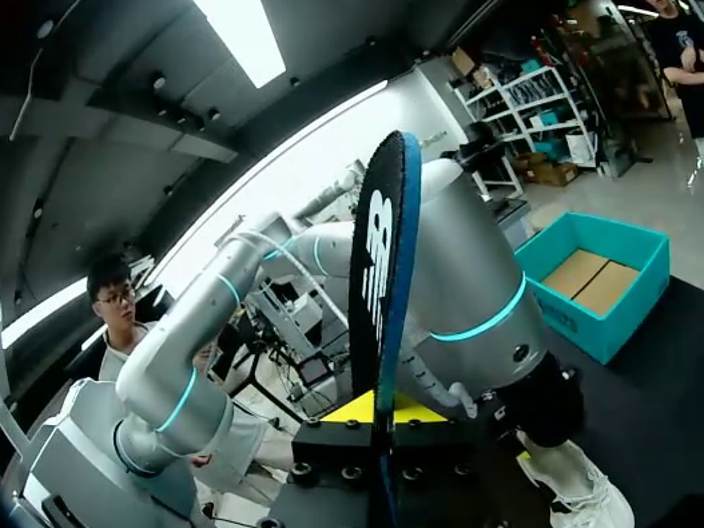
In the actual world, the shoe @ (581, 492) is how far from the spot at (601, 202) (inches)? Somewhere around 110.8 in.
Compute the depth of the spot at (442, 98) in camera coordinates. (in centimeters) The depth is 416.5 cm.
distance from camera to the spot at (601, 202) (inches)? It's 73.3 in away.
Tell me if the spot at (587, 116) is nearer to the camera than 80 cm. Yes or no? no
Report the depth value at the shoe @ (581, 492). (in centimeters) It's 19.5 cm away.
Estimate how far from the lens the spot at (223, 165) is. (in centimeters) 444.6 cm.
